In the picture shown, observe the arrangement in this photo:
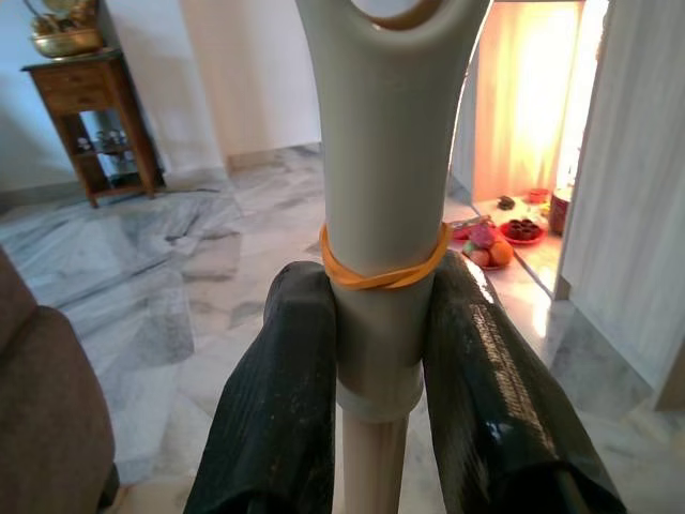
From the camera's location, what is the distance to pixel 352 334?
0.085 metres

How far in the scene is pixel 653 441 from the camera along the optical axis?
862 millimetres

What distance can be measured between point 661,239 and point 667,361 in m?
0.243

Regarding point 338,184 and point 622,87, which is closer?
point 338,184

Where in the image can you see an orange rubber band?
(385, 278)

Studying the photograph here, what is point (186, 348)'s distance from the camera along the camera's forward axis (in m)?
1.247

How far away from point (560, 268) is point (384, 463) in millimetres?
1214

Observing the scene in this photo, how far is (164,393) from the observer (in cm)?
110.9

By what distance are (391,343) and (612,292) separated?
108.9 cm

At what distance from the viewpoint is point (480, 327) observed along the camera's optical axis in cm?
7.0

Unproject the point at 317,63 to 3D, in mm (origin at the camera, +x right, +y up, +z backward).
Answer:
(-4, 27, -62)

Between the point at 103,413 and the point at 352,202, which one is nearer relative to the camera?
the point at 352,202

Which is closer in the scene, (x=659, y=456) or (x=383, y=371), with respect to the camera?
(x=383, y=371)

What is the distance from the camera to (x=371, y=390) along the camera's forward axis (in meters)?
0.095

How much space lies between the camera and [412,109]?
60mm

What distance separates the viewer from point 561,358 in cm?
106.2

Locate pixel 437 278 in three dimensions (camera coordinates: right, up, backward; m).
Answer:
(0.018, -0.004, -0.086)
